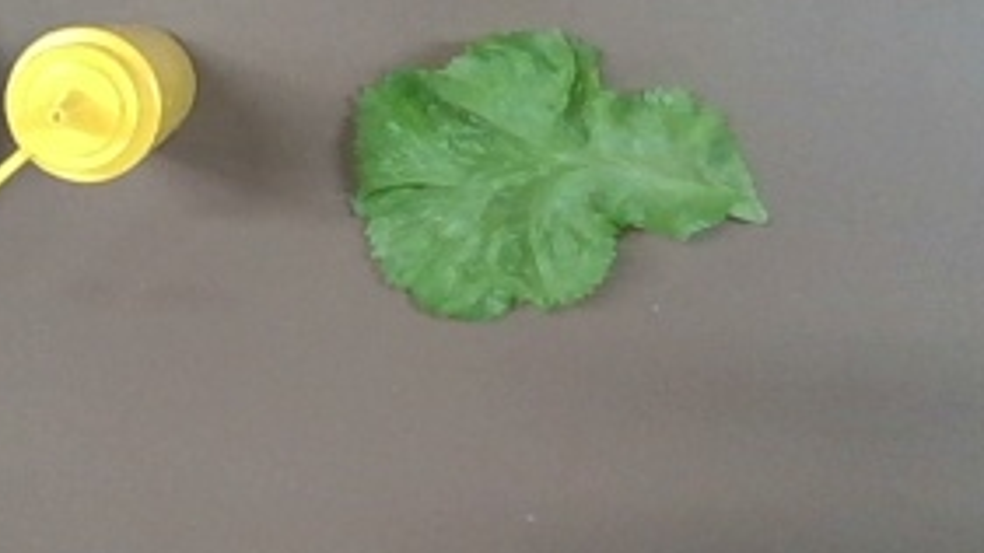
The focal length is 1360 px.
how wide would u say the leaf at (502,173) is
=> 14cm
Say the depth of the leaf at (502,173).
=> 55cm
